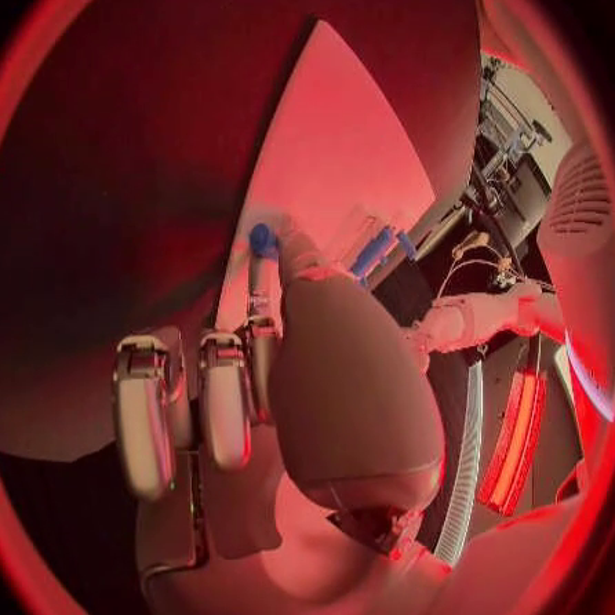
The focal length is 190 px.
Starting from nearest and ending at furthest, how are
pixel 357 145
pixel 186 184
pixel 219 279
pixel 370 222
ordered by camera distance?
pixel 186 184 < pixel 357 145 < pixel 219 279 < pixel 370 222

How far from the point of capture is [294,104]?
6.1 cm

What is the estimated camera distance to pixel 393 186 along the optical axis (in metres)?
0.166

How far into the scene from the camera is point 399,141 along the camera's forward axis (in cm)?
11.3

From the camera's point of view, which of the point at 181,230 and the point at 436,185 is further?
the point at 436,185

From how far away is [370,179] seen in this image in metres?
0.134

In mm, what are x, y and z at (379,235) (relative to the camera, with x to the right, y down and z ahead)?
(78, -62, 187)

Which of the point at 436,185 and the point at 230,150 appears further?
the point at 436,185

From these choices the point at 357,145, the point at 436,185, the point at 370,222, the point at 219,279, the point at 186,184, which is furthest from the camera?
the point at 436,185

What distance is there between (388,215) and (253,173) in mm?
192

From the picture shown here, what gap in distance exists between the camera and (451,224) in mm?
1285

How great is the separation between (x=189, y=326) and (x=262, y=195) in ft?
0.390

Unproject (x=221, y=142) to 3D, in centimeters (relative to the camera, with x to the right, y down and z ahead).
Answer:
(-3.6, -5.7, 6.2)

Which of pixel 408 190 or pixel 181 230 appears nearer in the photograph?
pixel 181 230

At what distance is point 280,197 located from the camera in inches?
3.89

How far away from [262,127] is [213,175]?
2.9 cm

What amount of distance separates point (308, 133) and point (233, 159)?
0.037 m

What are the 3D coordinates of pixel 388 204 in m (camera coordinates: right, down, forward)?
(0.093, -0.094, 0.191)

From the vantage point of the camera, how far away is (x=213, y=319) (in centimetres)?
16.5

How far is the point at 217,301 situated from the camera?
5.80 inches

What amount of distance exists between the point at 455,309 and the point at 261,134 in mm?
486

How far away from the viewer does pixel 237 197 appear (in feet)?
0.292

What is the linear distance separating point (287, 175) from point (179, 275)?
0.083 m
